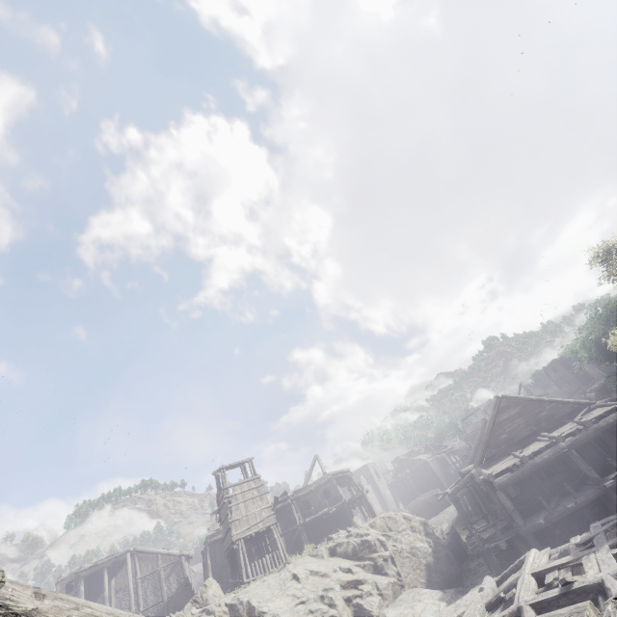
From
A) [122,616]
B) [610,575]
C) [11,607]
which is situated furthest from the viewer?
[610,575]

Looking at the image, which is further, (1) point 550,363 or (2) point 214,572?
(1) point 550,363

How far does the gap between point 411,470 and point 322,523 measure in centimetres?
3855

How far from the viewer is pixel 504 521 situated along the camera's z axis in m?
19.6

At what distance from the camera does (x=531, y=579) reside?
32.0 ft

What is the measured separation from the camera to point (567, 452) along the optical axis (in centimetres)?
1722

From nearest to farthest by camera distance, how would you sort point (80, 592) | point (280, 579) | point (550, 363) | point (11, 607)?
point (11, 607), point (280, 579), point (80, 592), point (550, 363)

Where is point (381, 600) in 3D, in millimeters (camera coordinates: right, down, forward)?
(4099, 16425, 17375)

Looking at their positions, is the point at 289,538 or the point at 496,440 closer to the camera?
the point at 496,440

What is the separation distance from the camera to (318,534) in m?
30.9

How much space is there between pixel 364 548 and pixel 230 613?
9144 millimetres

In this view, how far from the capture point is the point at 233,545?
23156mm

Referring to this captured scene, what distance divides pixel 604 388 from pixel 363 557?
38851 millimetres

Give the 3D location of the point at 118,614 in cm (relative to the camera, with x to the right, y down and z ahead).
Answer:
(-268, 430, 434)

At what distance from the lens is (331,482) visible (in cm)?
3366

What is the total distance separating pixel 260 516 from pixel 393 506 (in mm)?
64224

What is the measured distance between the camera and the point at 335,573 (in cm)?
1788

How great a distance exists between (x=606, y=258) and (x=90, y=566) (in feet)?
174

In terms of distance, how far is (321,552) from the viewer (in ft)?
65.8

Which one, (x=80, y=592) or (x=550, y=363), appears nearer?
(x=80, y=592)

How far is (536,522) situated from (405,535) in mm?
10031

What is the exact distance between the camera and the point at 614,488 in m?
15.8

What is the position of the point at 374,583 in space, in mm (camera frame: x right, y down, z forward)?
(3830, 15962, 17891)
